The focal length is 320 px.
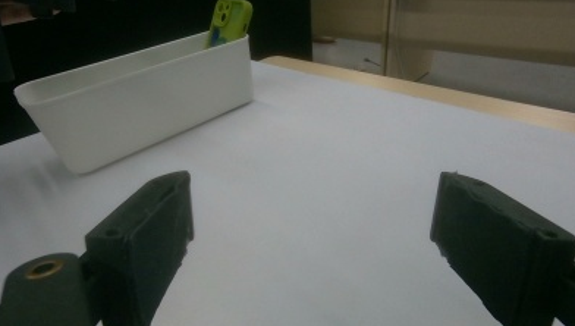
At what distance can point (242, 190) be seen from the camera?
0.315 metres

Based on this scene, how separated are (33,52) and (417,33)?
63.51 inches

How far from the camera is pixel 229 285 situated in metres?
0.227

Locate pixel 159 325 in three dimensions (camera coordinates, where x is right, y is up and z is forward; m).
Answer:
(-0.085, -0.107, 0.207)

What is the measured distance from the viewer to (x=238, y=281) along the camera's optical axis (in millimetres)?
229

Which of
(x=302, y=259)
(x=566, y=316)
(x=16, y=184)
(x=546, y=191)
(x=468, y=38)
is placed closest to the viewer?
(x=566, y=316)

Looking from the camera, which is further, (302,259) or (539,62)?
(539,62)

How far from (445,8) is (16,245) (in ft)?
5.765

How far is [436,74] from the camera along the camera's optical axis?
2.234 meters

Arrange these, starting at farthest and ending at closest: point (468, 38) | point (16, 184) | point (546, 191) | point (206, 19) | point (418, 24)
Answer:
point (418, 24)
point (468, 38)
point (206, 19)
point (16, 184)
point (546, 191)

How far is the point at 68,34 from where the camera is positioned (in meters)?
0.819

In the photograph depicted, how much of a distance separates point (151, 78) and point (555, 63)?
162.5cm

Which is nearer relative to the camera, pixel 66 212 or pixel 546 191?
pixel 546 191

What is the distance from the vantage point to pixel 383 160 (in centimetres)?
33.0

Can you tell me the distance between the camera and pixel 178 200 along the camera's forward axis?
0.271 feet

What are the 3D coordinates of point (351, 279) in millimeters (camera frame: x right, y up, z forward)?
(45, -82, 222)

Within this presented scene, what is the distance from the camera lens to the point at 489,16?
1.402m

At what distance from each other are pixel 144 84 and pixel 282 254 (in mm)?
256

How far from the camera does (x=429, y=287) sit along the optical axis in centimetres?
21.1

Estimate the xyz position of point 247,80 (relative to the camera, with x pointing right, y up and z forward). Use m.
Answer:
(-0.057, 0.118, 0.455)

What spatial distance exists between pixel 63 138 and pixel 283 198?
0.797 ft

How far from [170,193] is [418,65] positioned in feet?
7.589

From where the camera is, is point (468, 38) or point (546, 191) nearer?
point (546, 191)
